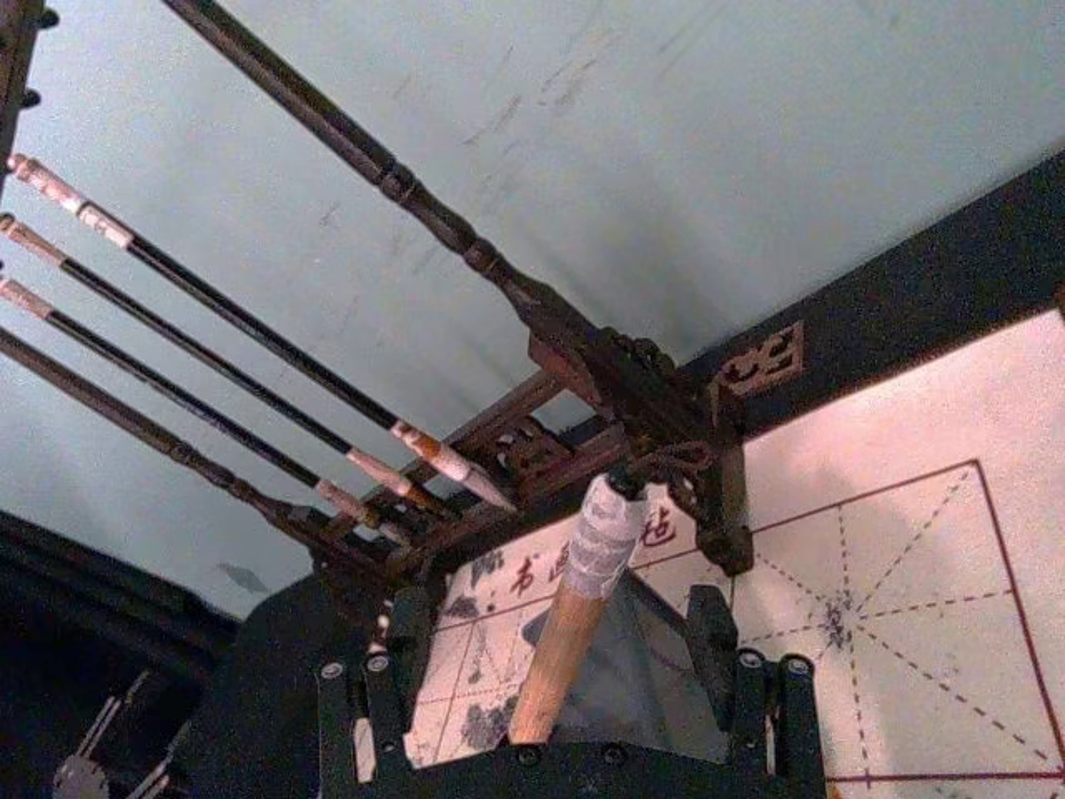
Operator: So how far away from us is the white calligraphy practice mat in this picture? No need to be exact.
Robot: 9 inches.
